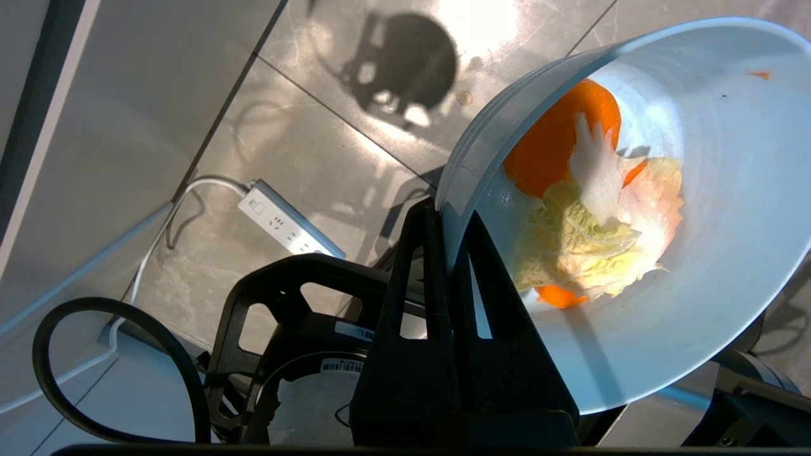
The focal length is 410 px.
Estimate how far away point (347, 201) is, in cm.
73.2
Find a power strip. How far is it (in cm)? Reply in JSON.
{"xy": [263, 204], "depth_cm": 71.1}
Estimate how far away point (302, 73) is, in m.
0.635
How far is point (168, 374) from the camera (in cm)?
84.5
